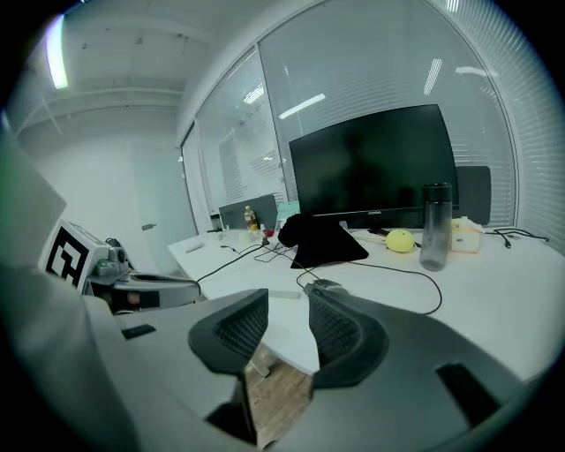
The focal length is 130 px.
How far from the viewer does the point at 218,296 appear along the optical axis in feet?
1.02

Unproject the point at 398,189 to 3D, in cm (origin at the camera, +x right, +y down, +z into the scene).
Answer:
(37.9, -12.3, 35.8)

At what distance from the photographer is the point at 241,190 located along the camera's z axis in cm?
111.1

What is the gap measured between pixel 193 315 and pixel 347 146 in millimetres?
565

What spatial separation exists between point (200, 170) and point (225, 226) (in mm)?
835

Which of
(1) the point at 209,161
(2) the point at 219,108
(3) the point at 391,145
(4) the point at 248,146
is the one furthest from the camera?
(1) the point at 209,161

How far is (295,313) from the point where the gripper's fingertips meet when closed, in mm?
165

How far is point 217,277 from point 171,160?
266.3 cm

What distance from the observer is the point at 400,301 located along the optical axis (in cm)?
18.0

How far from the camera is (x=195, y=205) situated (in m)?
2.00

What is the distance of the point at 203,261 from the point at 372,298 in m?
0.67

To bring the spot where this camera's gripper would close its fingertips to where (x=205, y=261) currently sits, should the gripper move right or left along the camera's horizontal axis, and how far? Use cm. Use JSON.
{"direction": "left", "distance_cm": 37.3}

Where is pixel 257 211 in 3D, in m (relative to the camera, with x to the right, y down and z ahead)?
(-0.202, -0.108, 0.957)

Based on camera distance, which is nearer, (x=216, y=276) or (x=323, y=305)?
(x=323, y=305)

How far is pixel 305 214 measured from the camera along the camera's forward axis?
58.8cm

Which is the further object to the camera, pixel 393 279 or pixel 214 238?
pixel 214 238

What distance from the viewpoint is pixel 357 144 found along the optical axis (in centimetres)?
39.4

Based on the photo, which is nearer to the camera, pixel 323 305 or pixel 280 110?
pixel 323 305

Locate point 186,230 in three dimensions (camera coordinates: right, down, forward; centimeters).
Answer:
(-174.1, 8.1, 205.6)

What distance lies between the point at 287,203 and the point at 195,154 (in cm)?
175.6

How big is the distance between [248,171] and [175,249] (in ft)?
2.88

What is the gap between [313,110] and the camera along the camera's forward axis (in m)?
0.58

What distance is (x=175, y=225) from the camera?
189.7cm

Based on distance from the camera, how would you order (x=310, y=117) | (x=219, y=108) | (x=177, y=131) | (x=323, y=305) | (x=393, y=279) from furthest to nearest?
(x=177, y=131) > (x=219, y=108) > (x=310, y=117) > (x=393, y=279) > (x=323, y=305)

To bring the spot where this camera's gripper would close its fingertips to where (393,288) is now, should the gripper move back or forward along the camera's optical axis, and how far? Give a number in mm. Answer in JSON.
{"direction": "forward", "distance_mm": 110}

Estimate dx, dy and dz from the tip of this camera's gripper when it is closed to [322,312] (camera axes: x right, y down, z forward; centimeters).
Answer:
(3.7, 1.6, -1.3)

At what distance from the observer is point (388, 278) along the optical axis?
24.8 centimetres
